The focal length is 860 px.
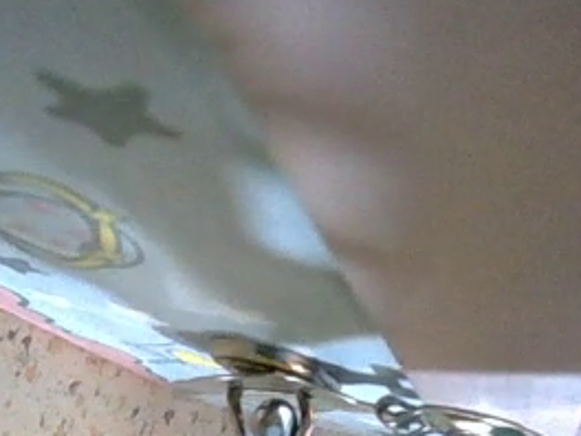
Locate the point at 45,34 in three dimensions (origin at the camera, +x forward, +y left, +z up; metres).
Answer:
(0.051, 0.014, 0.011)

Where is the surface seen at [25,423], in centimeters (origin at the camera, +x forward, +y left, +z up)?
(12.3, 3.9, -3.0)

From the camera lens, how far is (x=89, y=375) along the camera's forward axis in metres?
0.14

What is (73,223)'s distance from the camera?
0.235ft

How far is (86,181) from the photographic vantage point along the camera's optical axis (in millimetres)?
65

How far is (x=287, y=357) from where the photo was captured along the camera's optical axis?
9.1 centimetres

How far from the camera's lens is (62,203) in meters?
0.07

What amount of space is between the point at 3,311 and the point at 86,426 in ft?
0.11

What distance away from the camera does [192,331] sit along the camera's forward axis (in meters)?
0.09

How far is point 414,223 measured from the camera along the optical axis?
6.1 centimetres

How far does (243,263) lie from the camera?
0.07 meters

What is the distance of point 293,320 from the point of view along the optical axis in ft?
0.27

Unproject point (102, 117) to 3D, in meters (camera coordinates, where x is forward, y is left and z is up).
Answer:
(0.057, 0.012, 0.006)
